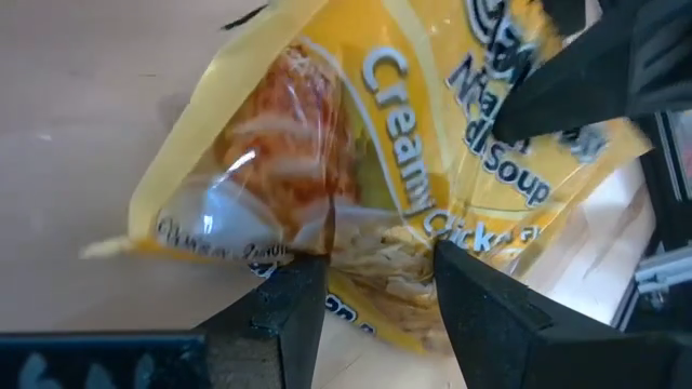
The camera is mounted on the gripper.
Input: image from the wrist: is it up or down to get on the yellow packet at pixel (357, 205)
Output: up
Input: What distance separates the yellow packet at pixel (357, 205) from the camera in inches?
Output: about 3.9 inches
